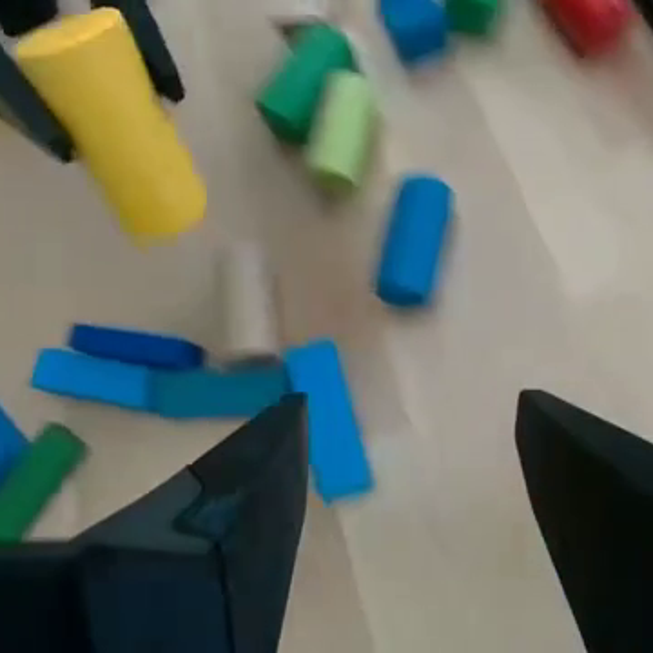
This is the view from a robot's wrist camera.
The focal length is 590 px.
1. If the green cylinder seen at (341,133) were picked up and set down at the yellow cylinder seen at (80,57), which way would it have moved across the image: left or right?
Left.
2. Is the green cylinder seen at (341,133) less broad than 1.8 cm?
No.
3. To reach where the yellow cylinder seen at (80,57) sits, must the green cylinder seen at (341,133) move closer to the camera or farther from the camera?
Closer.
